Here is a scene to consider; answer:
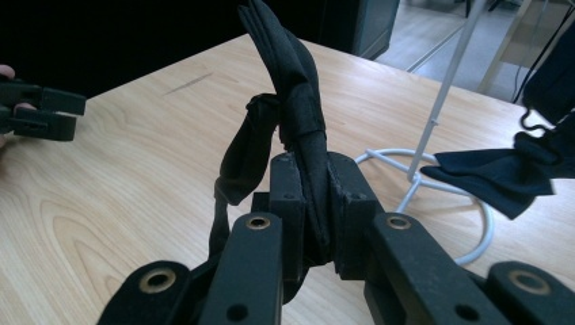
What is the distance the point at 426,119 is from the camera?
0.370m

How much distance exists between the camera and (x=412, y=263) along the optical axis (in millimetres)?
57

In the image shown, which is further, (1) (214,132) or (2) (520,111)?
(2) (520,111)

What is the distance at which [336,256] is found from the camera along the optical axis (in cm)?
8.0

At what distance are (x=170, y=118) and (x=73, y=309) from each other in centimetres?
22.9

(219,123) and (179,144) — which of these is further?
(219,123)

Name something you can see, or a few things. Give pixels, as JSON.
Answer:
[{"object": "folded bow tie", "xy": [292, 81]}]

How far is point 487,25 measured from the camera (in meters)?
2.434

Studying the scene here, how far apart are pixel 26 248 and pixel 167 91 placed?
25.1 cm

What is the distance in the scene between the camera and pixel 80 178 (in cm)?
29.4

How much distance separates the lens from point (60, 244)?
0.785 ft

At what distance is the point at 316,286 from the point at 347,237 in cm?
15.7

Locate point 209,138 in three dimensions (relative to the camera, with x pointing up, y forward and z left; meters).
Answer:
(0.027, 0.340, 0.089)

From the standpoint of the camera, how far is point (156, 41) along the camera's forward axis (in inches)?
39.50

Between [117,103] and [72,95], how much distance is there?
6.7 cm

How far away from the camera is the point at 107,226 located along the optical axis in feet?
0.826

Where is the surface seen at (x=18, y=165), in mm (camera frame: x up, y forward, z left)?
(-4, 306, 281)

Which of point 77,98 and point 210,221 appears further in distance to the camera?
point 77,98
